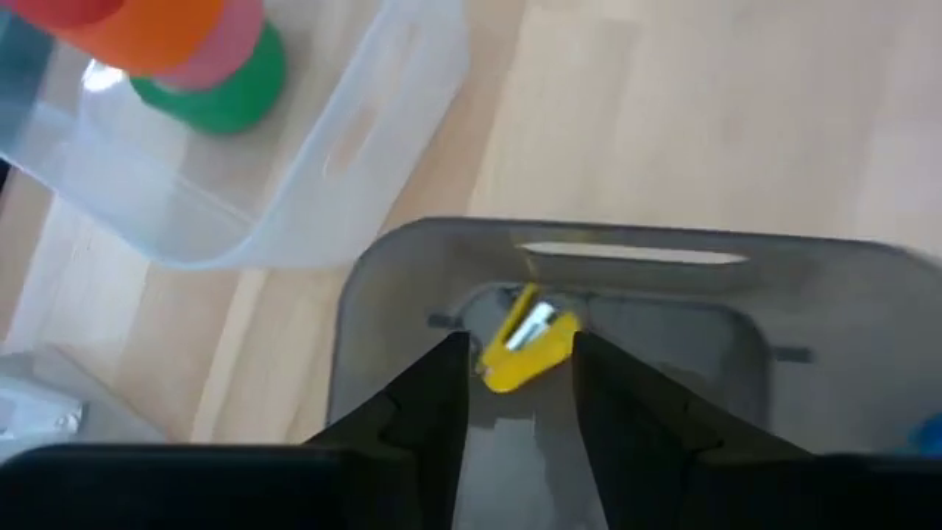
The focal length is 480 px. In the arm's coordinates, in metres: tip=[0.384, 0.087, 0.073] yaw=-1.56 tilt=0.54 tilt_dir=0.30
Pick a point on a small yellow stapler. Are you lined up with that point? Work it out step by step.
Small yellow stapler: at (532, 345)
Where the gripper would land: (535, 352)
Gap right in the image ≈ -0.001 m
Gap up in the image ≈ 0.003 m
Image right, in the arm's axes = (cos(yaw), sin(yaw)) = (cos(-1.56), sin(-1.56)) = (0.011, -1.000)
Image up, in the arm's axes = (-sin(yaw), cos(yaw)) = (1.000, 0.011)
Move = gap right × image right + gap up × image up = -0.001 × (0.011, -1.000) + 0.003 × (1.000, 0.011) = (0.003, 0.001) m
Target = tip + move = (0.384, 0.087) + (0.003, 0.001) = (0.387, 0.088) m
Distance to move = √(0.003² + 0.001²) = 0.003 m
Lined up (within 0.02 m)? 0.003 < 0.02, so yes
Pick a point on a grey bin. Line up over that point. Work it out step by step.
Grey bin: at (792, 330)
Where the gripper would land: (535, 352)
Gap right in the image ≈ 0.094 m
Gap up in the image ≈ 0.008 m
Image right, in the arm's axes = (cos(yaw), sin(yaw)) = (cos(-1.56), sin(-1.56)) = (0.011, -1.000)
Image up, in the arm's axes = (-sin(yaw), cos(yaw)) = (1.000, 0.011)
Move = gap right × image right + gap up × image up = 0.094 × (0.011, -1.000) + 0.008 × (1.000, 0.011) = (0.009, -0.094) m
Target = tip + move = (0.384, 0.087) + (0.009, -0.094) = (0.393, -0.007) m
Distance to move = √(0.009² + (-0.094)²) = 0.094 m
Already lined up (within 0.02 m)? 0.094 ≥ 0.02, so no
